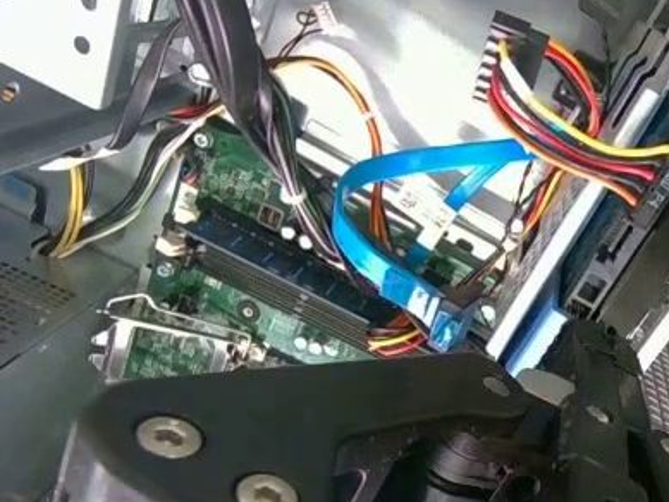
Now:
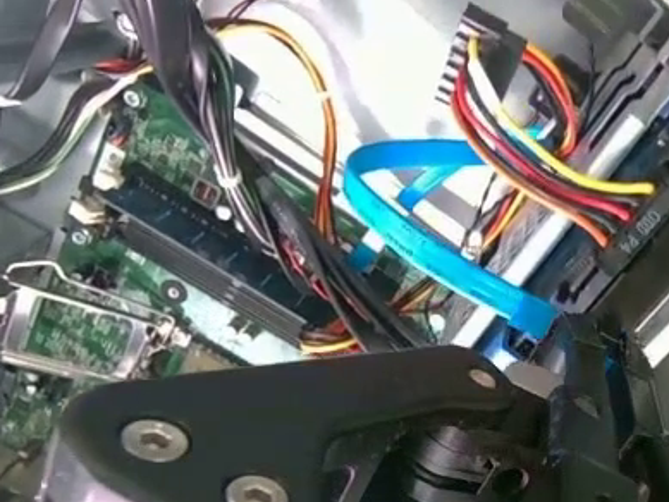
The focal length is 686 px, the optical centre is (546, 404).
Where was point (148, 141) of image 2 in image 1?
[217, 177]
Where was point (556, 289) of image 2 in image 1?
[596, 252]
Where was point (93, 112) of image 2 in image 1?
[169, 156]
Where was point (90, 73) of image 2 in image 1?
[164, 122]
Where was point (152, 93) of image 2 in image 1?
[218, 134]
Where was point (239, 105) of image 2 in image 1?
[295, 133]
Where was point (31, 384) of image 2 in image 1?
hidden
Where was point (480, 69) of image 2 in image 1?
[511, 65]
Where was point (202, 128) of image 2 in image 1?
[270, 154]
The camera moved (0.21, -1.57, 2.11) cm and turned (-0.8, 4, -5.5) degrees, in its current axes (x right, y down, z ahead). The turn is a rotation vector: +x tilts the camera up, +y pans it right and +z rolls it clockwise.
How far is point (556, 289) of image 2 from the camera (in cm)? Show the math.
In image 1: (596, 252)
Lens distortion: small
Without the rotation = (596, 252) rotated by (0.8, -4, 5.5) degrees = (563, 246)
Parallax in y = 246 - 289 = -43 px
Pixels from centre = 246 - 404 = -158 px
Depth = (focal length · move down - pixels from centre · move ahead) / parallax = (686 · (-1.57) - (-158) · 2.11) / (-43) = (-1077.02 - (-333.38)) / (-43) = -743.64 / (-43) = 17.3 cm
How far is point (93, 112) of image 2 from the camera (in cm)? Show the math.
In image 1: (169, 156)
Lens distortion: too large to triangulate
Depth by eye ≈ 27.1 cm
